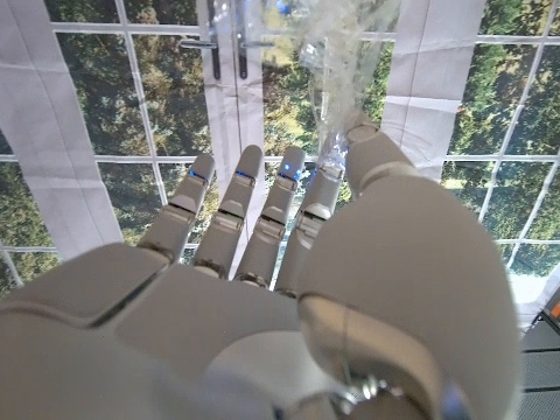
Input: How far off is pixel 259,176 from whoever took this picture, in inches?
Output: 21.4 in
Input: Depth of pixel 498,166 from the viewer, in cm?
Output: 55.3 cm
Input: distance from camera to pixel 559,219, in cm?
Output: 60.7 cm
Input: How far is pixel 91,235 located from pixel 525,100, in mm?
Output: 952 mm
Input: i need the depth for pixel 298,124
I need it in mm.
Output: 503 mm
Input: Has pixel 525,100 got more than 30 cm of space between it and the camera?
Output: yes
